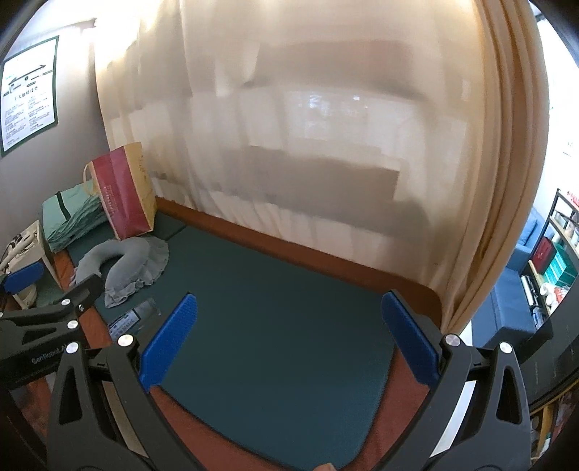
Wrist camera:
> Who's farther from the camera here, the spot at 156,175 or the spot at 378,69?
Looks like the spot at 156,175.
> Who's farther from the camera here, the spot at 189,121 or the spot at 347,87?
Looks like the spot at 189,121.
> Who's farther from the camera here, the spot at 449,212 or the spot at 246,124?
Looks like the spot at 246,124.
> Camera-to-spot at 182,180 range (millimetres)?
That's 869 mm.
